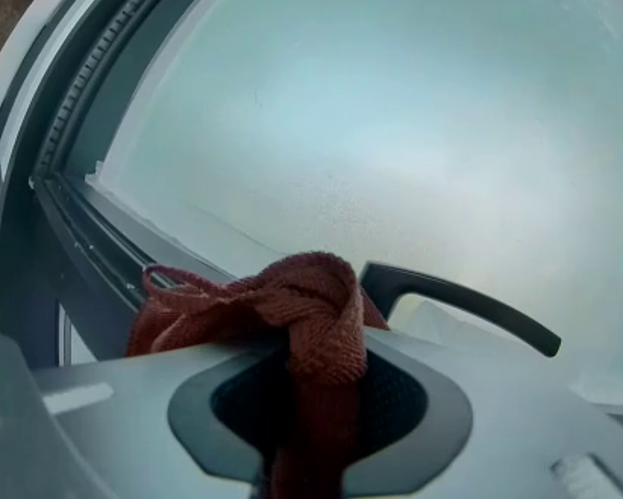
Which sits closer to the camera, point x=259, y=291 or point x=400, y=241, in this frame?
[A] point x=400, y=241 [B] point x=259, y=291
B
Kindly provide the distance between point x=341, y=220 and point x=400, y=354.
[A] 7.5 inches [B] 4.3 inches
B
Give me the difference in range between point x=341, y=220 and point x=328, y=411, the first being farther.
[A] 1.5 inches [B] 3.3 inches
B
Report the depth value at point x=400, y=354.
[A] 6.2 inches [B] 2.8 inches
B
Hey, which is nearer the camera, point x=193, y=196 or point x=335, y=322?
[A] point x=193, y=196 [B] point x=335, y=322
B
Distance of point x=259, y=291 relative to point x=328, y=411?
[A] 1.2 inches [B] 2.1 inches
B
